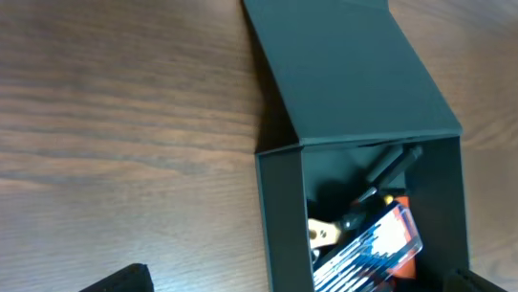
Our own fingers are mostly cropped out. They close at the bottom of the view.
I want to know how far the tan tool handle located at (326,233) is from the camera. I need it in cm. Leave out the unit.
27.9
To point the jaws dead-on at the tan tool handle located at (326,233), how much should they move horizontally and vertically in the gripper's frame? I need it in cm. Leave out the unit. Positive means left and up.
[-2.4, -9.9]
